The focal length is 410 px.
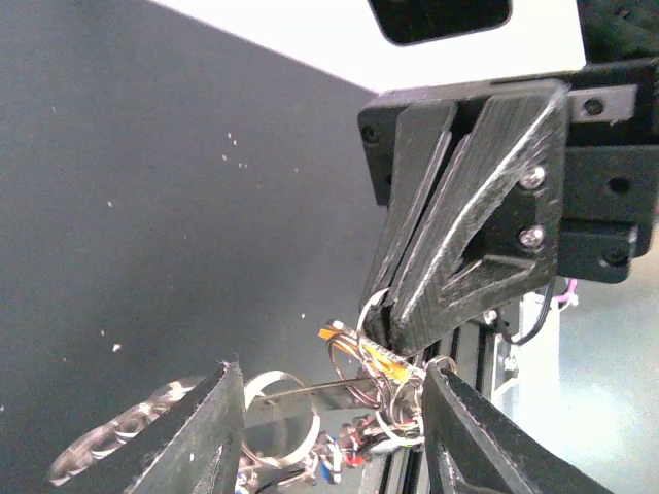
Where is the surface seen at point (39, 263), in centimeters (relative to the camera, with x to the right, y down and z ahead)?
(-25.4, 1.2, 35.0)

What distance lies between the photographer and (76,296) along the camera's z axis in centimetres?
34.2

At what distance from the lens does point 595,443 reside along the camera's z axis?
1.248 ft

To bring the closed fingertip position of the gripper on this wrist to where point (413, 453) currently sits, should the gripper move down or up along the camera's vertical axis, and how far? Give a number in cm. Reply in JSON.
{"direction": "down", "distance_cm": 13.8}

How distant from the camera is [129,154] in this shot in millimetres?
444

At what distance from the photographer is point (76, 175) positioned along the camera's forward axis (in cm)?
41.1

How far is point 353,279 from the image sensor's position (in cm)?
42.1

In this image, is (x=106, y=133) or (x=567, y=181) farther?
(x=106, y=133)

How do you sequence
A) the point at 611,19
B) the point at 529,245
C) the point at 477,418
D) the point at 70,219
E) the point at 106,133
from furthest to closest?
1. the point at 106,133
2. the point at 70,219
3. the point at 611,19
4. the point at 529,245
5. the point at 477,418

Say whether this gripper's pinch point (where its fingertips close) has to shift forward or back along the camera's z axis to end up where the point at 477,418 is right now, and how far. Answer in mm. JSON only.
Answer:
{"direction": "back", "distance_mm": 29}

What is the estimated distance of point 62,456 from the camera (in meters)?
0.27

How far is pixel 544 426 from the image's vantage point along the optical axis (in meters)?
0.38

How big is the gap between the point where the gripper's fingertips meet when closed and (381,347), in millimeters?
16

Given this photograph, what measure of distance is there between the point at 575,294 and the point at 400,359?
0.47m

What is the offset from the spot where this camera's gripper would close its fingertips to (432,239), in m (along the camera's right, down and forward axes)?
(0.026, -0.036, 0.009)

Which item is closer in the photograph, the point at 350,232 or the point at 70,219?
the point at 70,219

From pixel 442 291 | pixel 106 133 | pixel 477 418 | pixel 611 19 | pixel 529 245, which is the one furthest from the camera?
pixel 106 133

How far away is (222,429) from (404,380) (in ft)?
0.15

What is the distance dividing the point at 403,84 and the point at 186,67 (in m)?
0.35

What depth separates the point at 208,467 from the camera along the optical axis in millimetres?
76

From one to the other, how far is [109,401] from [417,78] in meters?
0.62

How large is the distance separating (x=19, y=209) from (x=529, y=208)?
0.43 meters

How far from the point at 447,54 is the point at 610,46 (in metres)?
0.51

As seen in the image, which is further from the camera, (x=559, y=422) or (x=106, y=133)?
(x=106, y=133)

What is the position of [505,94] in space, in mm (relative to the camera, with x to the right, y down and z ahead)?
(53, -48, 123)

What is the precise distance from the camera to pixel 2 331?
312 mm

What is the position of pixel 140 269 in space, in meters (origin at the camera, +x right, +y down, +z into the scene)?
(-0.175, 0.017, 0.371)
